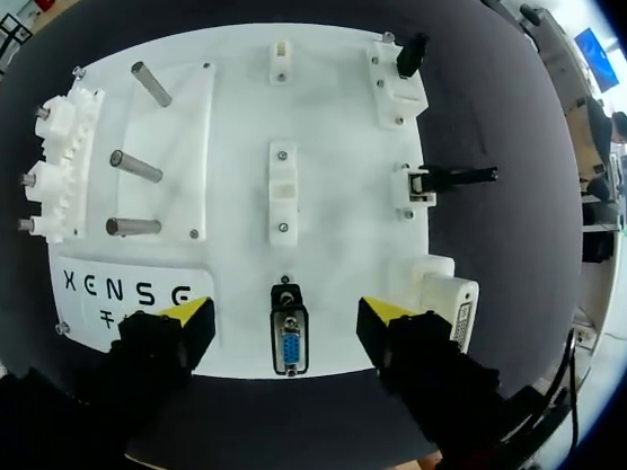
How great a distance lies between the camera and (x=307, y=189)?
0.442 feet

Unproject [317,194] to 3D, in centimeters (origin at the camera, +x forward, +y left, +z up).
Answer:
(13.6, -0.2, 2.3)

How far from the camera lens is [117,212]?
0.372 ft

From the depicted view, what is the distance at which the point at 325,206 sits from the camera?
0.136 metres

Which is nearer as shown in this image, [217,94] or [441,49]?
[217,94]

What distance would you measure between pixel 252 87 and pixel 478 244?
20.8 centimetres

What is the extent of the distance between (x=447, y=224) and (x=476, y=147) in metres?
0.080

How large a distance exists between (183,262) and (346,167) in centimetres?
11.2

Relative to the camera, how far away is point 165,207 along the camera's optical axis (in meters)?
0.117

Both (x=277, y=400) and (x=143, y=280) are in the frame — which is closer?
(x=143, y=280)

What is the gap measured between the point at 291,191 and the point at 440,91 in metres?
0.158

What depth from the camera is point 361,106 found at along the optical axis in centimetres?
13.7

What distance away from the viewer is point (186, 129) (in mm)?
117

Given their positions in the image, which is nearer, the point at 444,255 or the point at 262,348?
the point at 262,348

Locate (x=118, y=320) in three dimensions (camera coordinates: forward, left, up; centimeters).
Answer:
(11.6, 13.2, -6.3)

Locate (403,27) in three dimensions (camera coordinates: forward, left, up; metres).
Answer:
(0.150, -0.091, 0.193)

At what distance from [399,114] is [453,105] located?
7.8 cm

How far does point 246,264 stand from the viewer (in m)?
0.131

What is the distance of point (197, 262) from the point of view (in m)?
0.126

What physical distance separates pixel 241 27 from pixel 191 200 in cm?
13.8

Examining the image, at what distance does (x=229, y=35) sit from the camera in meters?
0.122
